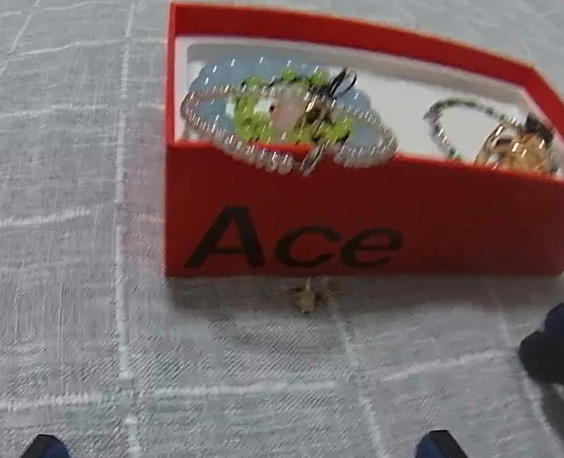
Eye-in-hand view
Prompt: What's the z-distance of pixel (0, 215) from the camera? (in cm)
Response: 15.8 centimeters, roughly.

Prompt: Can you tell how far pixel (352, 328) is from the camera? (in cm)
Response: That's 15.7 centimeters.

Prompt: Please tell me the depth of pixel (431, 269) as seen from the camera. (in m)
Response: Depth: 0.179 meters.

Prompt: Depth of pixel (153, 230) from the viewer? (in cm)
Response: Maybe 16.7 centimeters.

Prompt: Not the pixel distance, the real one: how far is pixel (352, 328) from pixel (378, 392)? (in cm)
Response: They're about 2.4 centimeters apart.

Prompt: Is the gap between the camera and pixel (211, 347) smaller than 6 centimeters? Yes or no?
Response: no

